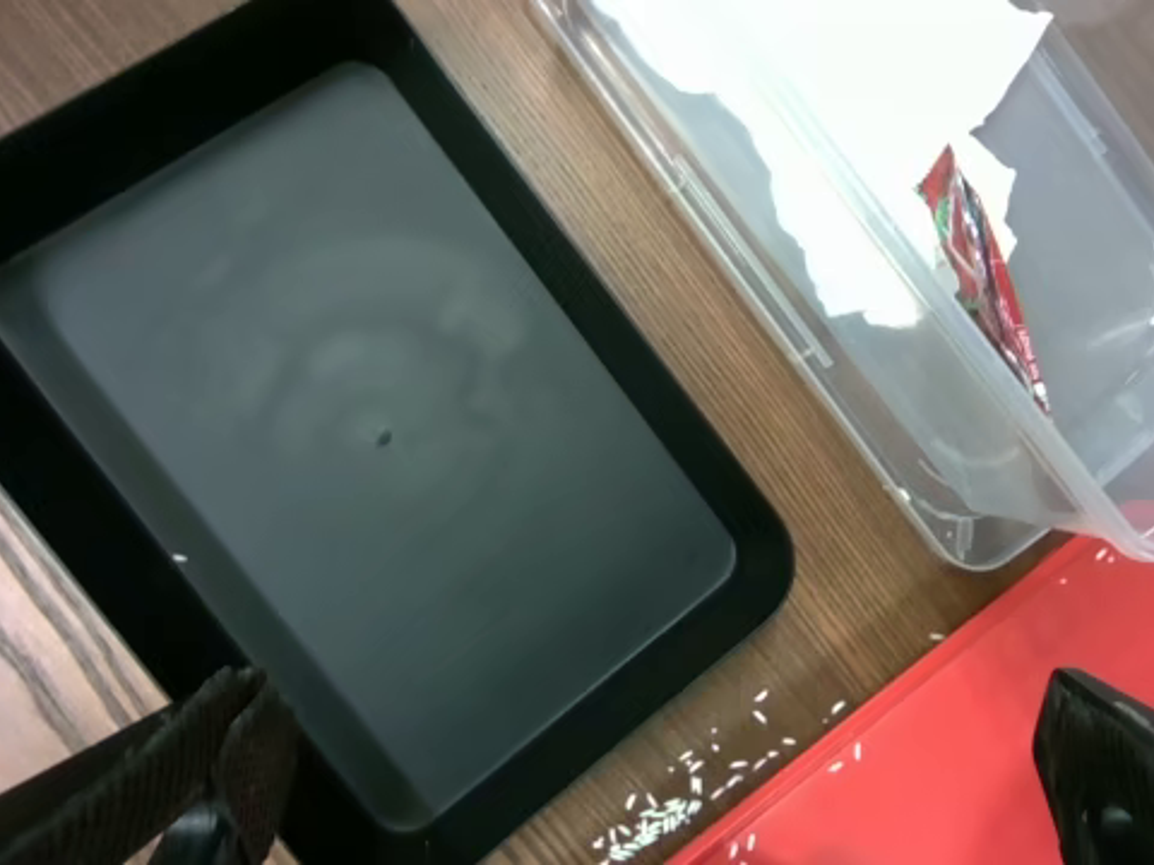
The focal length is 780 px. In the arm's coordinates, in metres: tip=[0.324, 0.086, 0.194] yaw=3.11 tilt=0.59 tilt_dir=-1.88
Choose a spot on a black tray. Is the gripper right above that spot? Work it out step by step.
Black tray: pixel (352, 412)
Going straight down, the gripper lands at: (564, 579)
Error right in the image ≈ -0.080 m
Error up in the image ≈ 0.062 m
Image right, in the arm's axes = (cos(yaw), sin(yaw)) = (cos(3.11), sin(3.11)) = (-1.000, 0.032)
Image up, in the arm's axes = (-sin(yaw), cos(yaw)) = (-0.032, -1.000)
Move = error right · image right + error up · image up = -0.080 · (-1.000, 0.032) + 0.062 · (-0.032, -1.000) = (0.078, -0.065) m
New position = tip + move = (0.324, 0.086) + (0.078, -0.065) = (0.402, 0.021) m
Length of the move = √(0.078² + (-0.065)²) = 0.102 m
Lined up (within 0.02 m)? 0.102 ≥ 0.02, so no
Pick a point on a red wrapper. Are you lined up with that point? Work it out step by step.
Red wrapper: pixel (982, 265)
Going straight down, the gripper lands at: (564, 579)
Error right in the image ≈ 0.139 m
Error up in the image ≈ 0.113 m
Image right, in the arm's axes = (cos(yaw), sin(yaw)) = (cos(3.11), sin(3.11)) = (-1.000, 0.032)
Image up, in the arm's axes = (-sin(yaw), cos(yaw)) = (-0.032, -1.000)
Move = error right · image right + error up · image up = 0.139 · (-1.000, 0.032) + 0.113 · (-0.032, -1.000) = (-0.143, -0.109) m
New position = tip + move = (0.324, 0.086) + (-0.143, -0.109) = (0.181, -0.023) m
Length of the move = √((-0.143)² + (-0.109)²) = 0.180 m
Lined up (within 0.02 m)? 0.180 ≥ 0.02, so no
